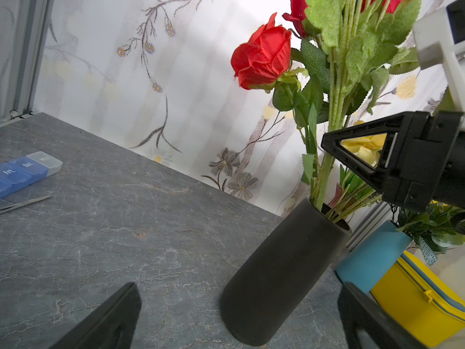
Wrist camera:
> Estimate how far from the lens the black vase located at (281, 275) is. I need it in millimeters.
Roughly 257 millimeters from the viewpoint.
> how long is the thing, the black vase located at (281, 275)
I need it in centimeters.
About 20.3 centimeters.
